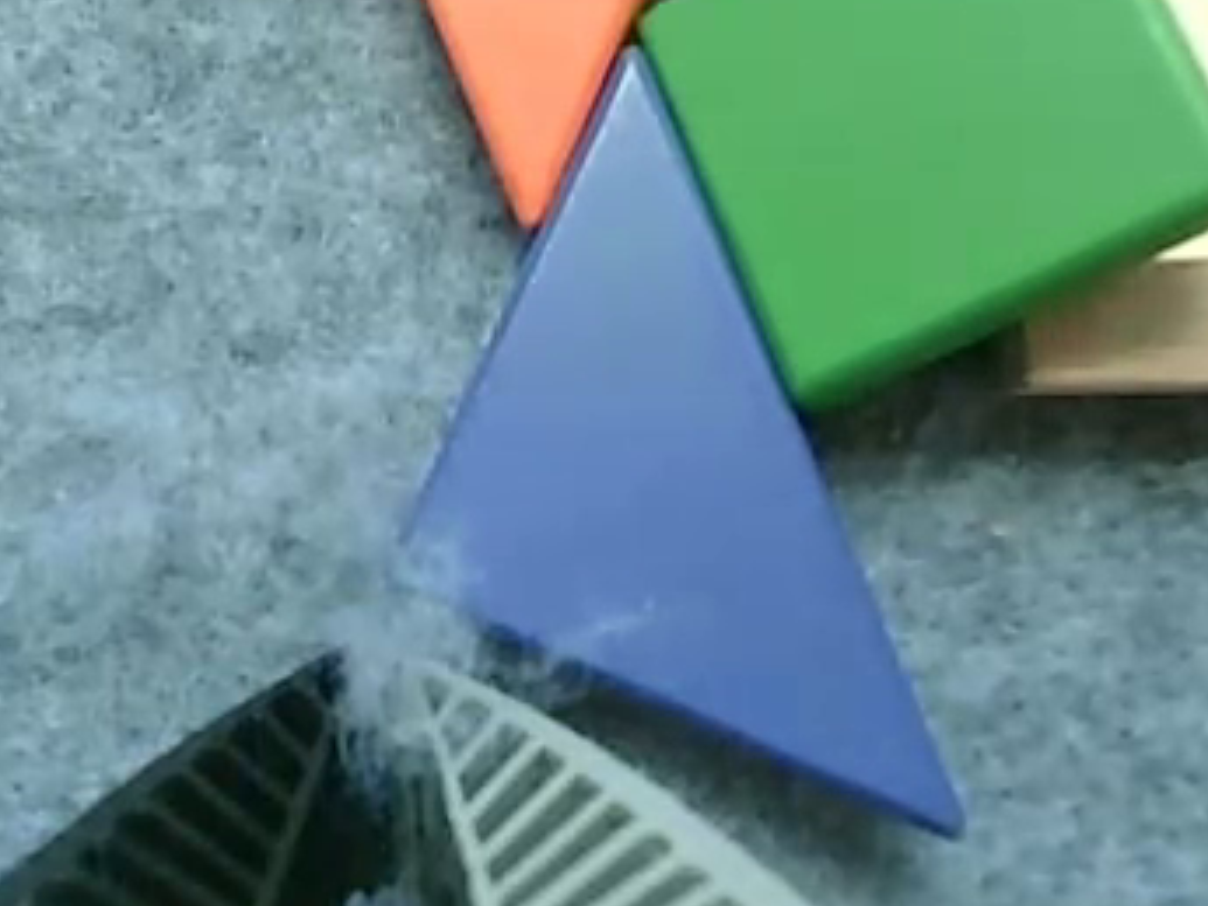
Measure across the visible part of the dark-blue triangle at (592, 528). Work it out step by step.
Real size ≈ 3.0 cm
Opposite edges: (442, 592), (806, 437)
Apparent size = sqrt((806 - 442)^2 + (592 - 437)^2) = 396 px
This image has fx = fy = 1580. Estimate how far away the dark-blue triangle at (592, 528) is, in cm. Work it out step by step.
Distance from the camera = focal length * real size / apparent size = 1580 * 3.0 / 396 = 12.0 cm
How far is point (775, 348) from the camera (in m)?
0.121
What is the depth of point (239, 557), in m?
0.134
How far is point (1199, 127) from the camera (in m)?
0.108
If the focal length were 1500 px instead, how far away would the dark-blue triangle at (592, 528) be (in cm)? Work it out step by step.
Distance from the camera = focal length * real size / apparent size = 1500 * 3.0 / 396 = 11.4 cm
